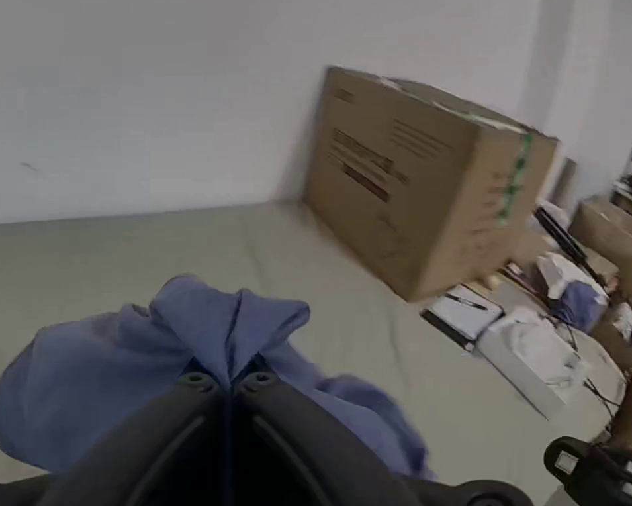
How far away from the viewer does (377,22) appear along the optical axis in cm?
116.1

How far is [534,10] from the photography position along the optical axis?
1.69 meters

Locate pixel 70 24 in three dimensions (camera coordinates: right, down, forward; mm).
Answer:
(-578, -552, 652)

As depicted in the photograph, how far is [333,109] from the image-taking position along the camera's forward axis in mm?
1165

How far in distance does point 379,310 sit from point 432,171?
37.1 centimetres

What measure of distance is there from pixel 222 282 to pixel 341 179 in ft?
1.70

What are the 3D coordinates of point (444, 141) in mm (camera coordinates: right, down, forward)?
(314, -252, 848)

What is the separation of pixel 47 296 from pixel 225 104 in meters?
0.73

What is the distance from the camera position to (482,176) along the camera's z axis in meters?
0.86

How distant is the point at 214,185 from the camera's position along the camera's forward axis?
1169 mm

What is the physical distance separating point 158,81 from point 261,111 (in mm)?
347

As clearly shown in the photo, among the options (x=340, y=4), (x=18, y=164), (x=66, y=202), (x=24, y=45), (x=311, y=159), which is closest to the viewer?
(x=24, y=45)

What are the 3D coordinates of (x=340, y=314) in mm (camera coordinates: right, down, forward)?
(62, 151, 924)

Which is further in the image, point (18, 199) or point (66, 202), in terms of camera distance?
point (66, 202)

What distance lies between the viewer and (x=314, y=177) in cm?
130.5

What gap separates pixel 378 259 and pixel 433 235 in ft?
0.69

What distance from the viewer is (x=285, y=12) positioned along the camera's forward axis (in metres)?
0.96

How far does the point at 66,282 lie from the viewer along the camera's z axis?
0.73 m

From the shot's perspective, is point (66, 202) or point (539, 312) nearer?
point (66, 202)

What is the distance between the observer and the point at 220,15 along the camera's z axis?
0.86 meters

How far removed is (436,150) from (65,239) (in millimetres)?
988

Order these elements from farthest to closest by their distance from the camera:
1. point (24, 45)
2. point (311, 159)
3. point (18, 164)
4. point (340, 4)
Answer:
point (311, 159)
point (340, 4)
point (18, 164)
point (24, 45)

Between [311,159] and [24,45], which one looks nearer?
[24,45]
